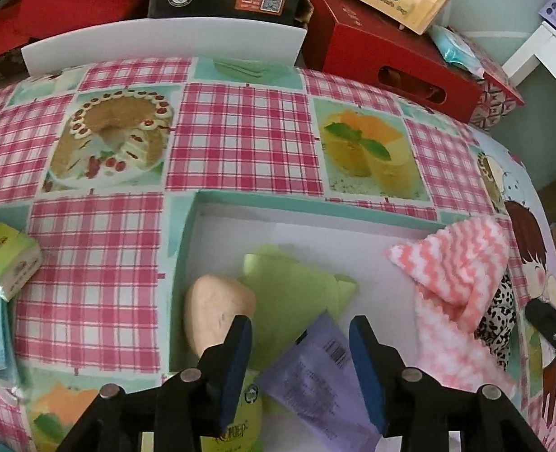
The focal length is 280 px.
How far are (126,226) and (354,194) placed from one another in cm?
18.1

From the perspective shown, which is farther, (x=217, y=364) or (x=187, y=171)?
(x=187, y=171)

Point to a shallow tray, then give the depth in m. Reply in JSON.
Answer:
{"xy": [182, 267], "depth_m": 0.151}

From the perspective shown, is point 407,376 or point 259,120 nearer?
point 407,376

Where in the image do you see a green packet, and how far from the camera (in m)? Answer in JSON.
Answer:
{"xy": [236, 444], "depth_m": 0.105}

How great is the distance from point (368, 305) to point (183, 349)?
13.0 centimetres

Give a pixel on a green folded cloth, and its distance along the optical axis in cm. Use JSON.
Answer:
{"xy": [291, 285], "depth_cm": 16.4}

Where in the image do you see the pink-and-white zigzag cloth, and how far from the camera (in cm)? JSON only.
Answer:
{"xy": [458, 276], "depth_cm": 19.3}

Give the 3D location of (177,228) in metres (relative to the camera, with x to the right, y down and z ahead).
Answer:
(-0.069, 0.001, 0.182)

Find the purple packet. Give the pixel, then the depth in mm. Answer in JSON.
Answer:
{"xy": [322, 385], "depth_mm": 137}

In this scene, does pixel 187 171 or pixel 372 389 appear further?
pixel 187 171

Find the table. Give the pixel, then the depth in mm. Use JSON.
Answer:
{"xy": [250, 123], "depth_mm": 234}

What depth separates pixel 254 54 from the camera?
0.300 meters

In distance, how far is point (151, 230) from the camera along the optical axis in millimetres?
178

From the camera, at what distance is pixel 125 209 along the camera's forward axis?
179 millimetres

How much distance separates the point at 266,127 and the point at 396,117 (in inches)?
6.51

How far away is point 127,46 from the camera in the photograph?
0.255 metres

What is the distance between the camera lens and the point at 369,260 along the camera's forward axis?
0.661ft

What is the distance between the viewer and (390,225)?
0.203 m

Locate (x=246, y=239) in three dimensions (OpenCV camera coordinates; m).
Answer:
(-0.021, 0.009, 0.187)

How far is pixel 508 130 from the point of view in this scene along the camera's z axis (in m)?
0.756

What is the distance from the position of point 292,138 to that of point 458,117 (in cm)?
41.2

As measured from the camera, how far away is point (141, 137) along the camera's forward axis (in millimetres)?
205
